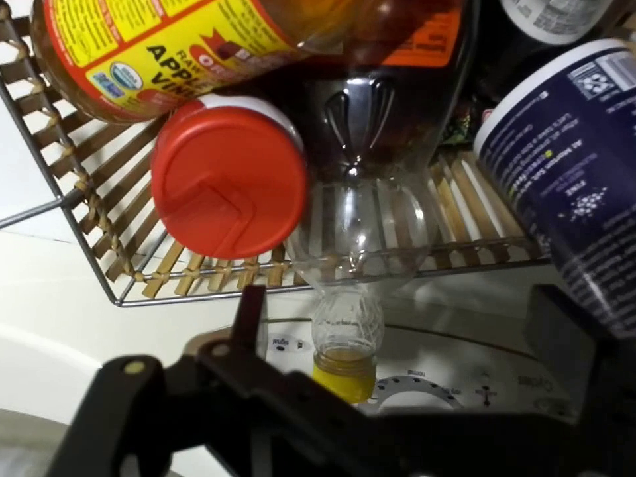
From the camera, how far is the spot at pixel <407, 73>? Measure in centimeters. It's about 21.5 centimeters away.
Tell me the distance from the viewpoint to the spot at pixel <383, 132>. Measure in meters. 0.230 meters from the camera.
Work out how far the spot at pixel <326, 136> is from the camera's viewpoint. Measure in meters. Close to 0.230 meters.
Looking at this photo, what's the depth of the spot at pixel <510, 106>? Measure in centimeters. Approximately 23.0 centimeters.
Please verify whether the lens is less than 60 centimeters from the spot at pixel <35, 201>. yes
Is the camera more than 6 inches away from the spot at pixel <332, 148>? yes
